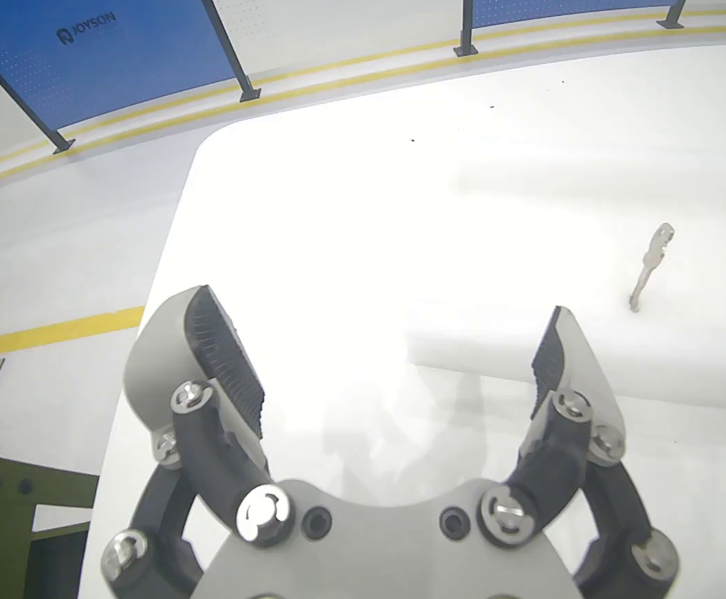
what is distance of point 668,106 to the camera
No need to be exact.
27 centimeters.

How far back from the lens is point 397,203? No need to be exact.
25 centimeters.

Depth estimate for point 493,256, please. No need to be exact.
20 centimeters.

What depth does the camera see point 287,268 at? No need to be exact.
23 centimeters.

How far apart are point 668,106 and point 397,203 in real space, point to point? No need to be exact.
28 centimeters.

